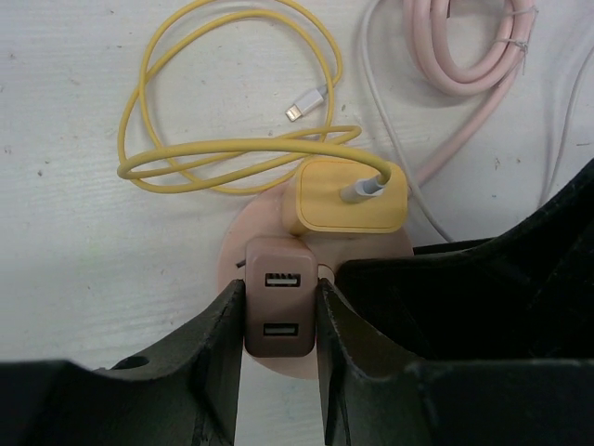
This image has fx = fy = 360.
Measure the straight-line distance from pixel 128,315 to pixel 421,61.
Options: 0.10 m | 0.07 m | 0.21 m | 0.14 m
Answer: 0.21 m
Measure the straight-line distance from pixel 425,245 to pixel 558,122.
Options: 0.06 m | 0.03 m | 0.12 m
Answer: 0.12 m
Measure the straight-line distance from pixel 159,38 to pixel 24,282.
Options: 0.28 m | 0.14 m
Answer: 0.14 m
What's the additional depth of pixel 558,122 compared with pixel 128,315? A rough figure will do.
Answer: 0.04 m
In this image, is pixel 425,245 over 0.39 m away from the camera?
Options: No | Yes
Answer: No
Pixel 421,61 is how far from the camera?
Options: 0.09 m | 0.20 m
Answer: 0.20 m
Let me know the depth of pixel 159,38.
Options: 0.19 m | 0.27 m | 0.39 m
Answer: 0.19 m
